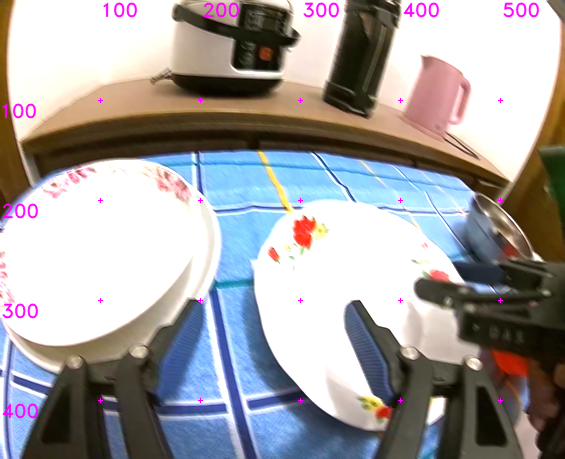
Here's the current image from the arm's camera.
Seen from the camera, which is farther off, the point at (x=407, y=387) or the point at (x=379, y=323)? The point at (x=379, y=323)
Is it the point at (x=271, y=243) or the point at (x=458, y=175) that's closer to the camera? The point at (x=271, y=243)
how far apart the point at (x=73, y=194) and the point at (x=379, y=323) Around 0.280 metres
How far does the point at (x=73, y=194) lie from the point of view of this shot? Around 0.160 metres
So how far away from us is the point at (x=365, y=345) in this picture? Around 0.086 metres
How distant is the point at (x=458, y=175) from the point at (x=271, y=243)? Around 0.640 metres
